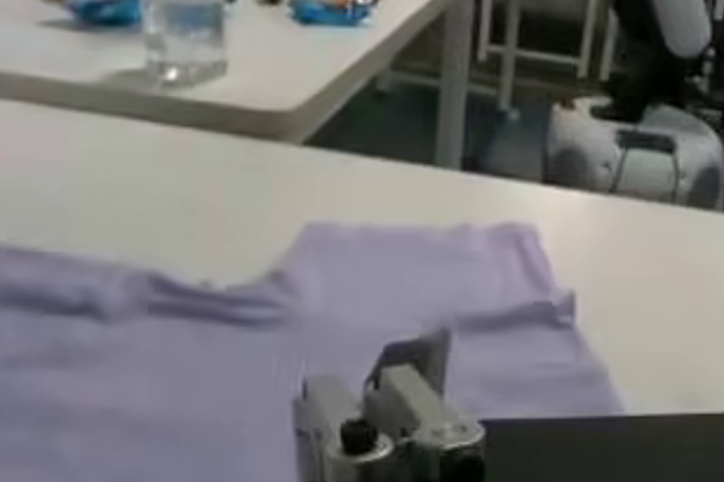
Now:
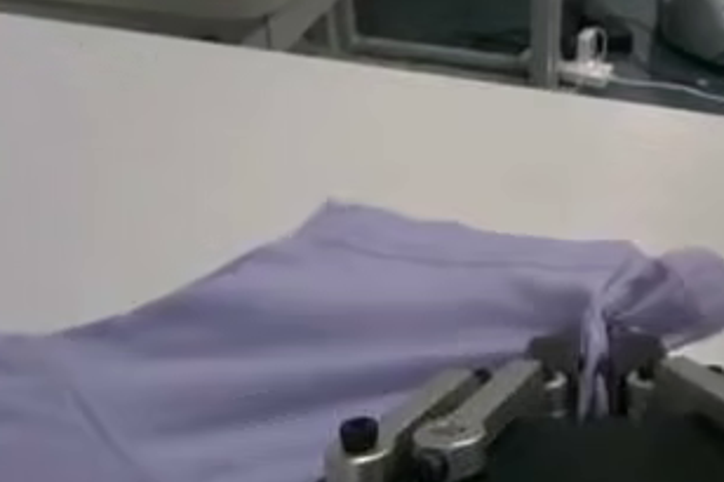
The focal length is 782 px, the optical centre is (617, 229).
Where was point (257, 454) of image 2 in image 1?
[348, 296]
